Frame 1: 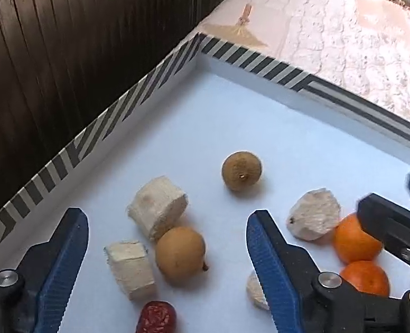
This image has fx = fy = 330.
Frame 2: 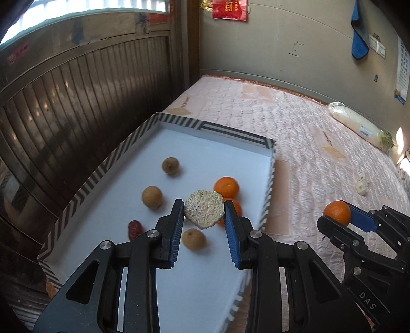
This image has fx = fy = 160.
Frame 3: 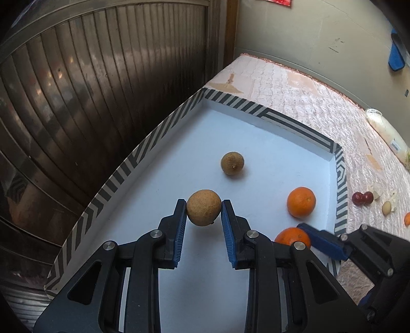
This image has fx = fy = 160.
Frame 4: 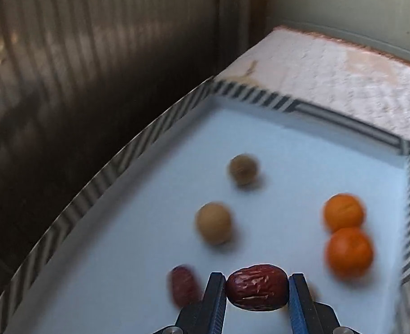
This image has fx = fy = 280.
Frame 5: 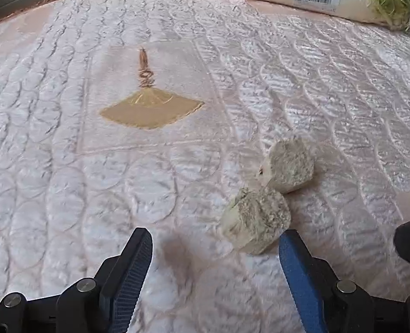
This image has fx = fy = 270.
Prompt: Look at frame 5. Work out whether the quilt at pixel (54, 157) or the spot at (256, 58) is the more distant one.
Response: Farther: the spot at (256, 58)

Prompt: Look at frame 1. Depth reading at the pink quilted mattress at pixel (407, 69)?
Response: 325 millimeters, roughly.

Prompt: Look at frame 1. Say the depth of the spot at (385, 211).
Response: Depth: 125 millimeters.

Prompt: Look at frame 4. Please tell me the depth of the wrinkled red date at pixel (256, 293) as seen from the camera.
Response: 104 millimeters.

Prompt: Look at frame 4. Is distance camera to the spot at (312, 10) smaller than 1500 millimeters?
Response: yes

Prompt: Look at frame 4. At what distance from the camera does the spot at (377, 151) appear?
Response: Somewhere near 231 millimeters.

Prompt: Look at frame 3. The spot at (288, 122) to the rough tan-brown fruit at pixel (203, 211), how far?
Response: About 168 millimeters.

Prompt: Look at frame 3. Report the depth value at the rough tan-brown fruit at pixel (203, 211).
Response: 106 millimeters from the camera.

